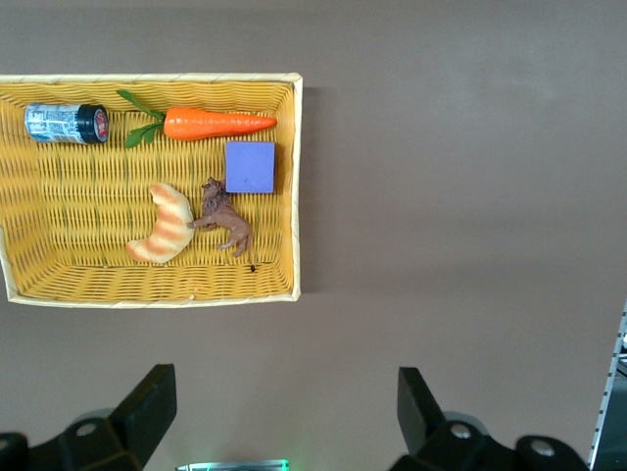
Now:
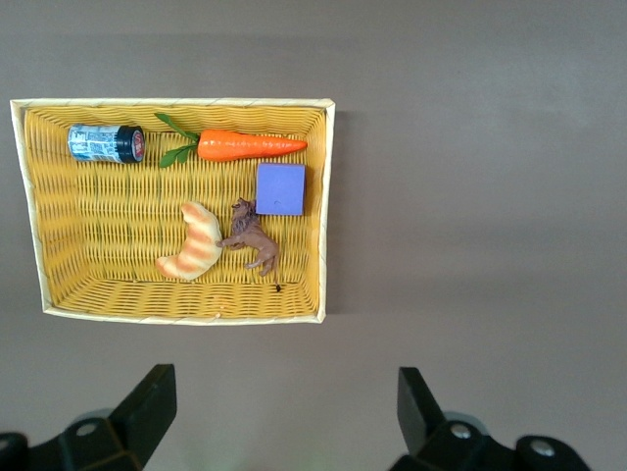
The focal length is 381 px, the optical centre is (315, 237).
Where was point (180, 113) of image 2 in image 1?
[144, 90]
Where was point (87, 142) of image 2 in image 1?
[46, 122]
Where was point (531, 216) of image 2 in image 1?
[501, 189]
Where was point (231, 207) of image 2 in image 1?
[202, 187]
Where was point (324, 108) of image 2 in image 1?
[292, 82]
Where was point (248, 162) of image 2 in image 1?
[217, 141]
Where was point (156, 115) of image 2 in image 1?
[118, 92]
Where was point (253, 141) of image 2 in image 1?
[221, 119]
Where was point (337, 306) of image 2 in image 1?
[313, 285]
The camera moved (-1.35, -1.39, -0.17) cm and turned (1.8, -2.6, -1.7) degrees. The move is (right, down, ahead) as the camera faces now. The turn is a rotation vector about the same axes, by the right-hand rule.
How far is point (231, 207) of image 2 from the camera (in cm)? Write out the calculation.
In image 1: (202, 187)
Lens distortion: small
With the camera's turn undone = (202, 187) rotated by (-1.8, 2.6, 1.7) degrees = (222, 197)
Disparity in y = 197 - 207 = -10 px
Pixels from centre = 197 - 237 = -40 px
Depth = (focal length * move down - pixels from centre * move ahead) / disparity = (381 * (-1.39) - (-40) * (-0.17)) / (-10) = (-529.59 - 6.8) / (-10) = -536.39 / (-10) = 53.6 cm
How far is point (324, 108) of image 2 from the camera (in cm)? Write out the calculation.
In image 1: (292, 82)
Lens distortion: small
With the camera's turn undone = (292, 82) rotated by (-1.8, 2.6, 1.7) degrees = (314, 96)
Disparity in y = 96 - 108 = -12 px
Pixels from centre = 96 - 237 = -141 px
Depth = (focal length * move down - pixels from centre * move ahead) / disparity = (381 * (-1.39) - (-141) * (-0.17)) / (-12) = (-529.59 - 23.97) / (-12) = -553.56 / (-12) = 46.1 cm
